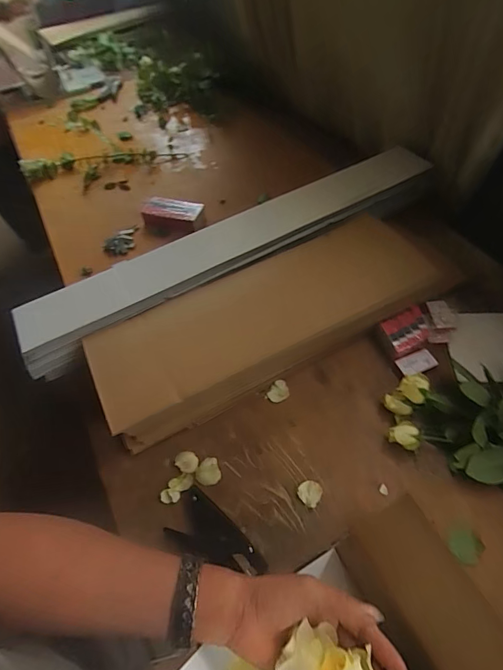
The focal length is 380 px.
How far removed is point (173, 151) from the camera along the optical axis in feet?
3.78

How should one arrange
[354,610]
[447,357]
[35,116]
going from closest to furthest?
[354,610], [447,357], [35,116]

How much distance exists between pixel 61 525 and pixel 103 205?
886 millimetres

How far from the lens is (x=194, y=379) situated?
63.4 centimetres

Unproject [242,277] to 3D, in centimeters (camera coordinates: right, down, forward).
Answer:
(-1.7, -11.3, 75.0)

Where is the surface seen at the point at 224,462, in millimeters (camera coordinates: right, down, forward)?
(-44, 206, 628)

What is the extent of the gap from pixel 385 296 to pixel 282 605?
0.52m

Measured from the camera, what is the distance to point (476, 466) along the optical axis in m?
0.57

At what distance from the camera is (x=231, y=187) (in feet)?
3.82

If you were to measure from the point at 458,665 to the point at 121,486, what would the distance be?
477 millimetres

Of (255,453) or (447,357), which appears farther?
(447,357)

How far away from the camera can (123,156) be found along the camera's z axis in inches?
43.48

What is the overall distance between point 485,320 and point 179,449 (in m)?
0.64

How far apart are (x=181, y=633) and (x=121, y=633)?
50 millimetres

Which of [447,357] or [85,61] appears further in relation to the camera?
[85,61]

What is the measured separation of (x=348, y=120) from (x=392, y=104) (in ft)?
0.47

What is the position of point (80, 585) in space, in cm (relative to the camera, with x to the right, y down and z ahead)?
(-14.4, 21.0, 33.0)

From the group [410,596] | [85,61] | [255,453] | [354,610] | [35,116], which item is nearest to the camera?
[354,610]

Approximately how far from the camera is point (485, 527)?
54.6 cm

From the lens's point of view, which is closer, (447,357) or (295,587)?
(295,587)

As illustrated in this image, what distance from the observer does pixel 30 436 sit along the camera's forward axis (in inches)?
70.60

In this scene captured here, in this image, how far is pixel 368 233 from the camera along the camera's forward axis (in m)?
0.80

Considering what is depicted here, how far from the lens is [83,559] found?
0.34 m
